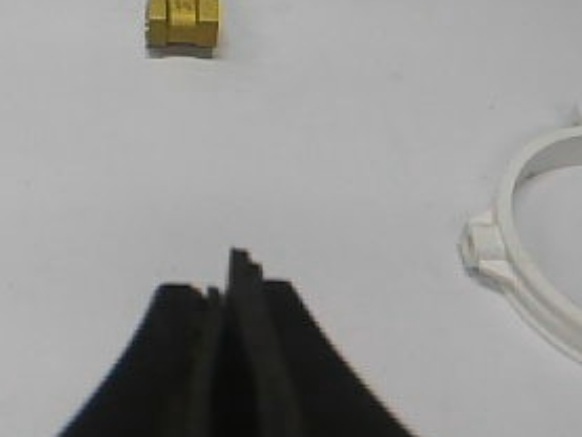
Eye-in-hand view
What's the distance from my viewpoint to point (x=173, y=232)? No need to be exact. Estimated at 42 centimetres.
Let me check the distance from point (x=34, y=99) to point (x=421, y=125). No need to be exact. About 18 centimetres, straight-line.
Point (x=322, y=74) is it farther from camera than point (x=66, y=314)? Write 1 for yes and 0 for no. 1
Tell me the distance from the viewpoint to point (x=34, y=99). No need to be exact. I'd estimate 46 centimetres.
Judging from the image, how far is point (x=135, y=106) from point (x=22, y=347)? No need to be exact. Somewhere around 13 centimetres.
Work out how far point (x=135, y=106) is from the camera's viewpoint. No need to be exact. 46 centimetres.
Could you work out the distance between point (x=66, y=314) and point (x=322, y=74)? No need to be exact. They're about 18 centimetres apart.
